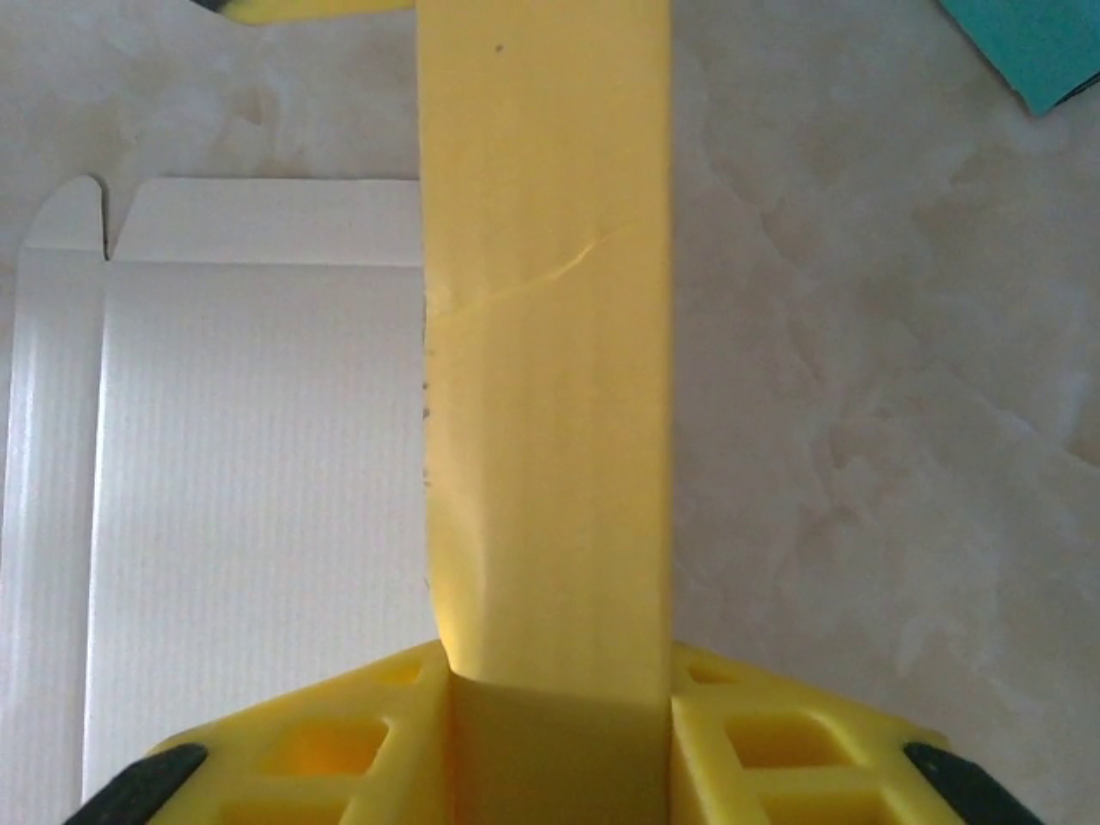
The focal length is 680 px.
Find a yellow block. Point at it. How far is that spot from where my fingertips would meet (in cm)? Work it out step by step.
Where the fingertips would meet: pixel (554, 675), depth ≈ 9.3 cm
Yellow block: pixel (543, 95), depth ≈ 7.4 cm
Forward = object depth − fingertip depth = 7.4 − 9.3 = -1.9 cm
Right of the fingertips ≈ -0.1 cm
Down from the fingertips ≈ -7.1 cm
Straight-line distance = √(forward² + right² + down²) = √((-1.9)² + (-0.1)² + (-7.1)²) = 7.4 cm
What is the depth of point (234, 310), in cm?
22.8
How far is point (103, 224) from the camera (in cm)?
23.0
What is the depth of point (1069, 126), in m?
0.221
